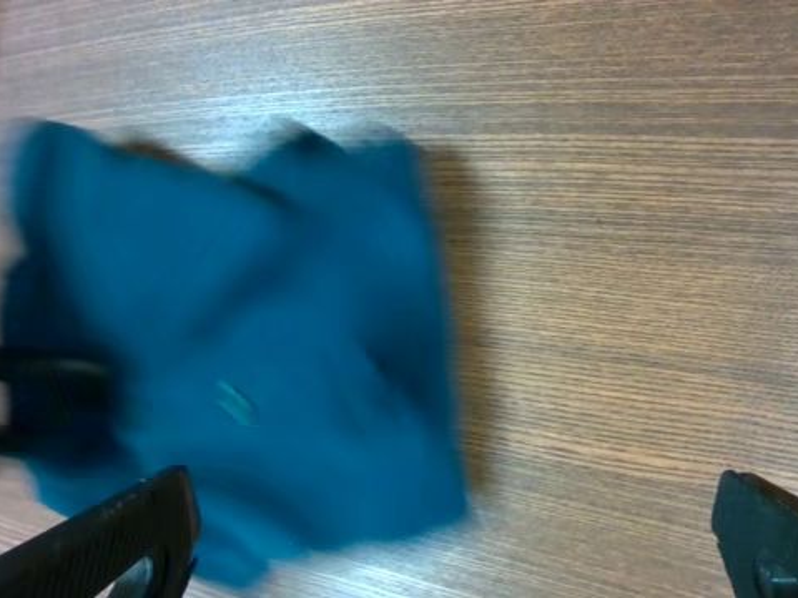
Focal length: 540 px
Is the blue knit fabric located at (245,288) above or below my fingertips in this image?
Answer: In the image, the blue knit fabric located at (245,288) is above the fingertips.
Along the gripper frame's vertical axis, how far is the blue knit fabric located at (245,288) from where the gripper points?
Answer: You'd move 1.6 inches down.
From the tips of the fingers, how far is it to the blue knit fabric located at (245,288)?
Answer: I'd put it at 8.7 inches.
